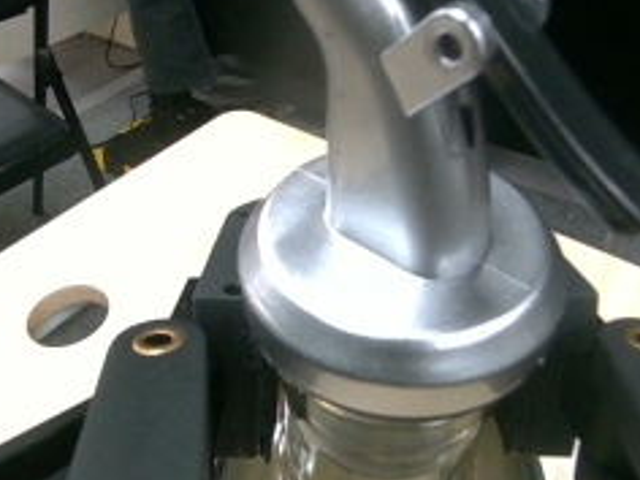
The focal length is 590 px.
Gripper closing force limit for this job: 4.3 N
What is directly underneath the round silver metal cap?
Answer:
A clear glass container
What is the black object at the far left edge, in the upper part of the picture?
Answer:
It is a black chair, only partly in view.
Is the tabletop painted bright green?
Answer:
No, the tabletop is a pale cream colour.
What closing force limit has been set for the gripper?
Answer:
4.3 N
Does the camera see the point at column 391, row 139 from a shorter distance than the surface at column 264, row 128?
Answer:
Yes.
